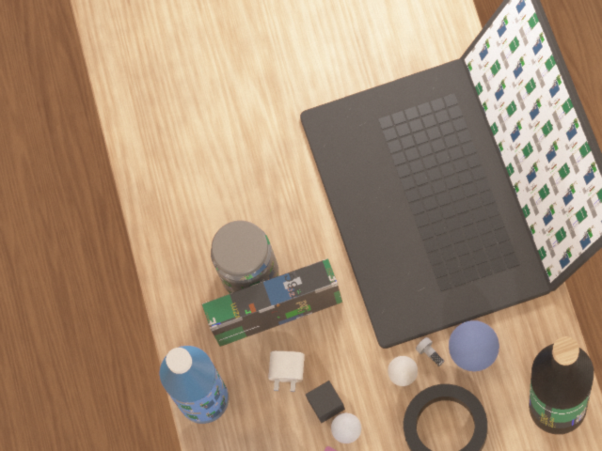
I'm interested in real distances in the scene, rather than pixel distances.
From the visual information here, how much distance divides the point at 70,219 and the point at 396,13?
86.6 cm

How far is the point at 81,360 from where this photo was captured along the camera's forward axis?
10.565 ft

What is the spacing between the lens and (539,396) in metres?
2.330

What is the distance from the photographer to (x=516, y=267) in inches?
100.07

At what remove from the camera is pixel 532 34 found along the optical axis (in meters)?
2.459

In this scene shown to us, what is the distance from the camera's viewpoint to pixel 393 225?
257.7 centimetres

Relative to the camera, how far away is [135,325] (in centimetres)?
323.0

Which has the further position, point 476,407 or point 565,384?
point 476,407

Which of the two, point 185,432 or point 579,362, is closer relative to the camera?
point 579,362

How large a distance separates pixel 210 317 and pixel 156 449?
74.1 cm

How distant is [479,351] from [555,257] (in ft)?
0.540

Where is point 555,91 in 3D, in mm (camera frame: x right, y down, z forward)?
(326, -172, 2432)

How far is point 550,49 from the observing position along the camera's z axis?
7.960 feet

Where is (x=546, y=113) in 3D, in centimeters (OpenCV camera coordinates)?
(31.8, -14.5, 245.9)

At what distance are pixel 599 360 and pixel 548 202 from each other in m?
0.711

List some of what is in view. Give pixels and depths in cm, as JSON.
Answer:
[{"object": "bolt", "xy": [429, 350], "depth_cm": 251.2}, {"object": "ball", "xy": [403, 370], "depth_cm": 248.4}]

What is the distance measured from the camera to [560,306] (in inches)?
99.66

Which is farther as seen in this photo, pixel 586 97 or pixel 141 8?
pixel 586 97
